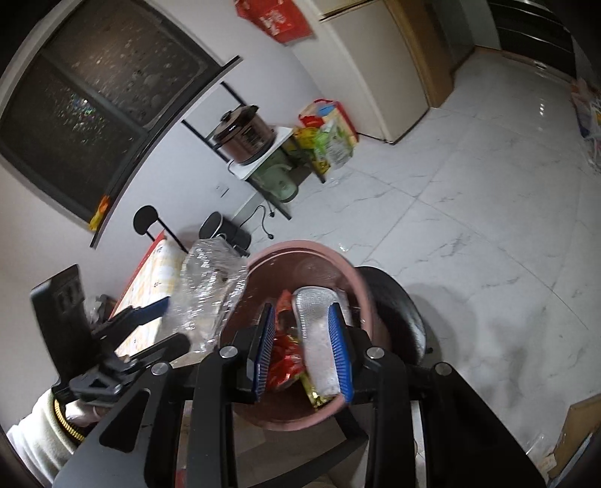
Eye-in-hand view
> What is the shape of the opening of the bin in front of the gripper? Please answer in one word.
Round
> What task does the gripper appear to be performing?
Putting trash into a bin
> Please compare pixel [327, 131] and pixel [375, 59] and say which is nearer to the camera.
pixel [375, 59]
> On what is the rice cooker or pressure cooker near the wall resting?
A small white-topped stand
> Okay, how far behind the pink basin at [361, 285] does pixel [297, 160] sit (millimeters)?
1255 millimetres
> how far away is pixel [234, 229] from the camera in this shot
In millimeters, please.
1471 millimetres
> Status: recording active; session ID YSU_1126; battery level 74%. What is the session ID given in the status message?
YSU_1126
